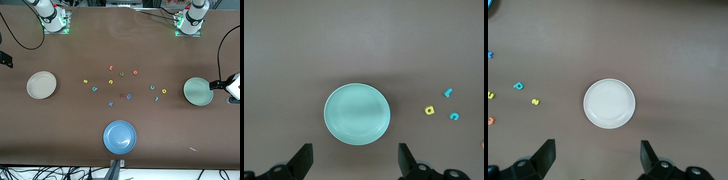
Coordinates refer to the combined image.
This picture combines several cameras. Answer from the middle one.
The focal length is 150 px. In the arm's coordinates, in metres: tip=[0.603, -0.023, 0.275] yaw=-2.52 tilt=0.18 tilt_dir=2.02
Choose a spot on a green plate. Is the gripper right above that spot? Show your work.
Green plate: at (356, 113)
Spot straight below the gripper: (364, 88)
Offset right in the picture ≈ -0.026 m
Offset up in the picture ≈ -0.083 m
Picture right, in the arm's axes = (cos(yaw), sin(yaw)) = (cos(-2.52), sin(-2.52)) = (-0.813, -0.582)
Picture up, in the arm's axes = (-sin(yaw), cos(yaw)) = (0.582, -0.813)
Move = offset right × picture right + offset up × picture up = -0.026 × (-0.813, -0.582) + (-0.083) × (0.582, -0.813) = (-0.027, 0.083) m
Target = tip + move = (0.603, -0.023) + (-0.027, 0.083) = (0.576, 0.060) m
Length of the move = √((-0.027)² + 0.083²) = 0.087 m
Lined up (within 0.02 m)? 0.087 ≥ 0.02, so no
